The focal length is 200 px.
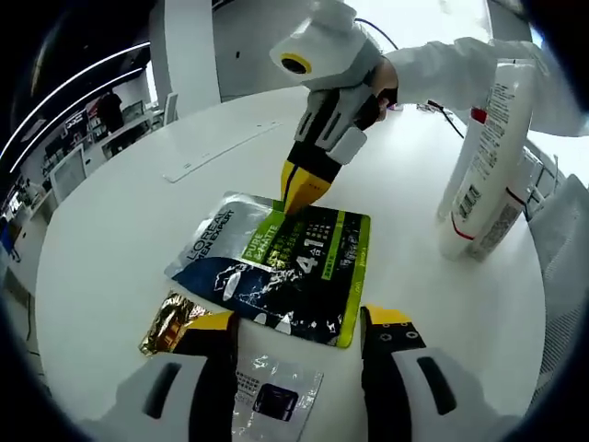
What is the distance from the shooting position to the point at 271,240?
0.542 ft

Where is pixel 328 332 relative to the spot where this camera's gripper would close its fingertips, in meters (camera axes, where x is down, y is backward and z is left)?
(0.022, 0.014, -0.022)

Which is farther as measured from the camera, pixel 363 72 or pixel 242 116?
pixel 242 116

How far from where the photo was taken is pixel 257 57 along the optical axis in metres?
2.077

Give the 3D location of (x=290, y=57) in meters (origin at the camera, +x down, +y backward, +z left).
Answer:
(-0.124, -0.109, 0.006)

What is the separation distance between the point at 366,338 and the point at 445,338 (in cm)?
8.0

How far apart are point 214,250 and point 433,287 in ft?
0.622

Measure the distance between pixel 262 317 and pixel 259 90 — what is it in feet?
10.402

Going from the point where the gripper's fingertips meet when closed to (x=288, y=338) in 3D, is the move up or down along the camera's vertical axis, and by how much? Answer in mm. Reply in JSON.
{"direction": "down", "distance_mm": 25}

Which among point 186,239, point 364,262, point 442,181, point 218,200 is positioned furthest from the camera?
point 442,181

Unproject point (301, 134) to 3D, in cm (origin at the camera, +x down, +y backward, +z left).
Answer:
(-8.4, -17.7, -0.3)

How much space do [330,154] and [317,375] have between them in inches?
5.96

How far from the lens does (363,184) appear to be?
0.745 ft

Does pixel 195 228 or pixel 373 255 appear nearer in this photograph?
pixel 373 255

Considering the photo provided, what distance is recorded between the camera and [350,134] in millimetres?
130

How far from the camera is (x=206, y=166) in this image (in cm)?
27.9

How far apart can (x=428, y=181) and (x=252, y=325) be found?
0.926 feet

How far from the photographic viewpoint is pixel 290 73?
0.436 feet

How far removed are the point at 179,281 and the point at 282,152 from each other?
23.7 centimetres

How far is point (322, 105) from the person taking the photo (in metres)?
0.159

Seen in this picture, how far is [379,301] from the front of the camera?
4.89 inches

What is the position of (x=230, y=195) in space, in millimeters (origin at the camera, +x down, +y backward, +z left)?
(-29, -217, 79)

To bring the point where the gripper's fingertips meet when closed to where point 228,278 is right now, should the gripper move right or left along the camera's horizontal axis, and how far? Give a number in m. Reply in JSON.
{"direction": "left", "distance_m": 0.051}

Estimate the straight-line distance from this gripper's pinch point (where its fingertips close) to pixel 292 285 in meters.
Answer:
0.012

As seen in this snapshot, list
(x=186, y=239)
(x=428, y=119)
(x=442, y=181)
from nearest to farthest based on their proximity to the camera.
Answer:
(x=186, y=239)
(x=442, y=181)
(x=428, y=119)

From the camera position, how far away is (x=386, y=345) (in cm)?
6.8
